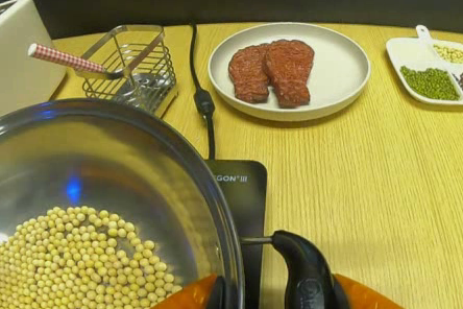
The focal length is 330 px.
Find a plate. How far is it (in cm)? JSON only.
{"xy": [338, 76], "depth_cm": 41.5}
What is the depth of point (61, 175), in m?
0.21
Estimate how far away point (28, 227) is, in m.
0.20
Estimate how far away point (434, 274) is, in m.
0.24
